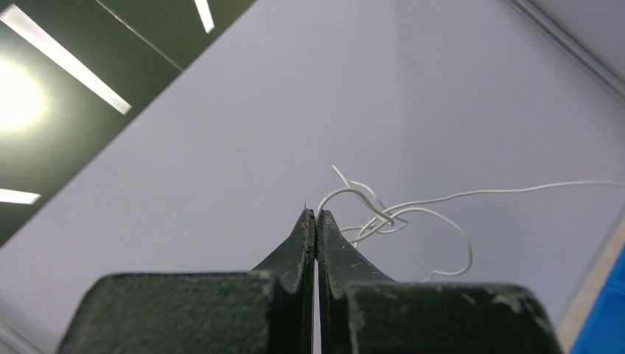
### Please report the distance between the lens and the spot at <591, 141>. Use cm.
Roughly 76.2 centimeters.

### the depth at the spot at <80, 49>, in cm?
132.7 centimeters.

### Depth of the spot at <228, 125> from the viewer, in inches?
25.2 inches.

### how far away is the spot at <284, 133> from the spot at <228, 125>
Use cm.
11.5 centimeters or so.

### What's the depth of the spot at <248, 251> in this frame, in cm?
The camera is 62.0 centimeters from the spot at <248, 251>.

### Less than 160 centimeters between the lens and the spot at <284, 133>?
yes

